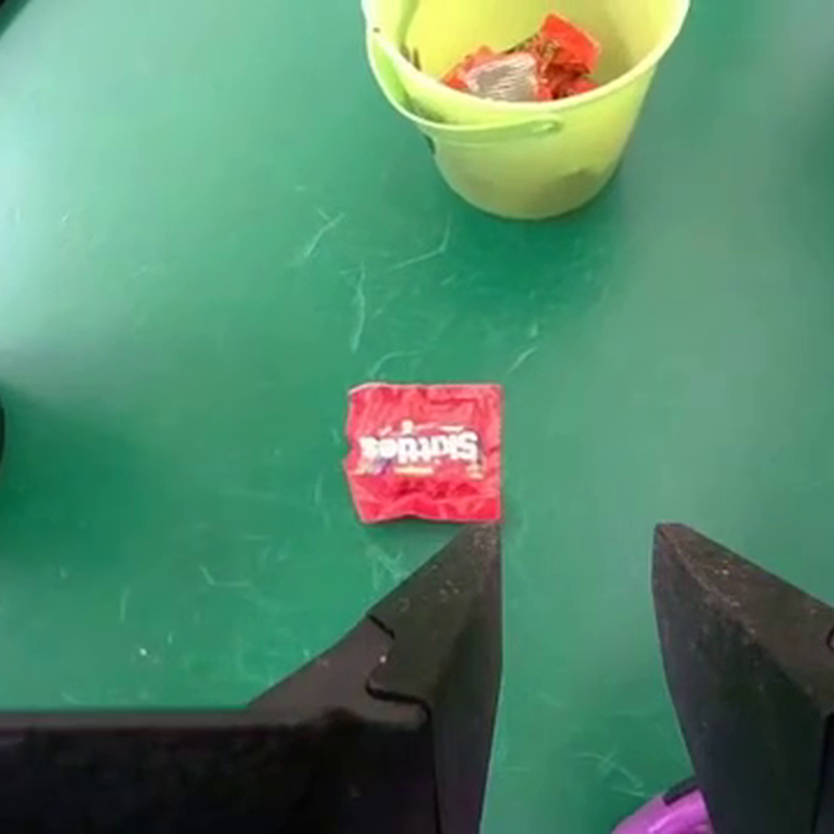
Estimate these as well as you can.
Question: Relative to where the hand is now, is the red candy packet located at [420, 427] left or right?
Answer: left

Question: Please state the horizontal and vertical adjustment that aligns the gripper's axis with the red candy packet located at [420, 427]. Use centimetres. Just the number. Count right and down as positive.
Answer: [-5.8, 7.7]

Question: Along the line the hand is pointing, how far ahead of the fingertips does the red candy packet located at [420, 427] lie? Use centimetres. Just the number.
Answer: 26.4

